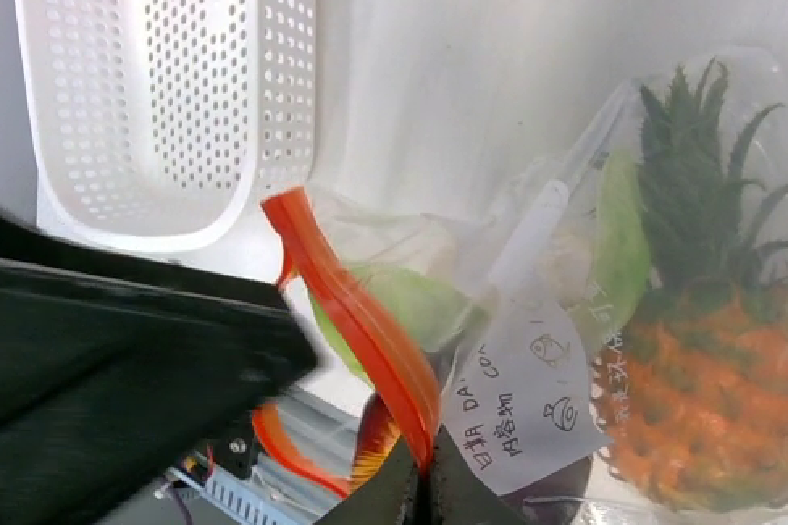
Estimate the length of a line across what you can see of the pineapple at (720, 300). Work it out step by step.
True size ≈ 18.9 cm
Opposite edges: (702, 510), (735, 140)
Size in pixels = sqrt((735 - 702)^2 + (510 - 140)^2) = 371 px
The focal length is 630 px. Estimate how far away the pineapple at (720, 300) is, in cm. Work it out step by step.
Depth = focal length * true size / size in pixels = 630 * 18.9 / 371 = 32.1 cm
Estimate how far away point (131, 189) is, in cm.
48.7
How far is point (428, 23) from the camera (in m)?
0.38
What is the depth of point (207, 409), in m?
0.12
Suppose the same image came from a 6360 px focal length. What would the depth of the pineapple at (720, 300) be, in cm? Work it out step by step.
Depth = focal length * true size / size in pixels = 6360 * 18.9 / 371 = 324.0 cm
